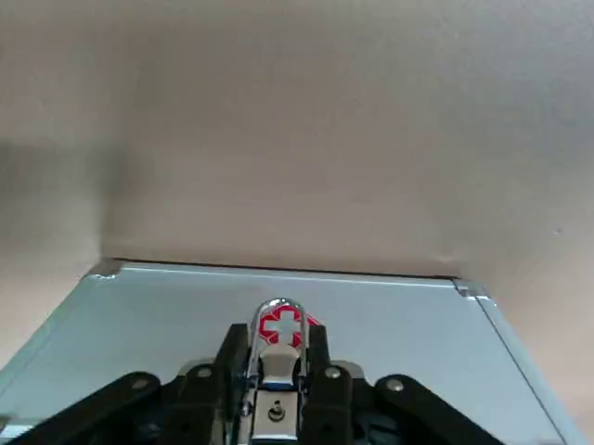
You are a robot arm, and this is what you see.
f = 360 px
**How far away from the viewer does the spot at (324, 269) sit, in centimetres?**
23.1 cm

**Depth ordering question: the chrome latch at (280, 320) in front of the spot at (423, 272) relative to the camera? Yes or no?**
yes

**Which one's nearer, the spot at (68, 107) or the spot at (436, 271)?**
the spot at (68, 107)

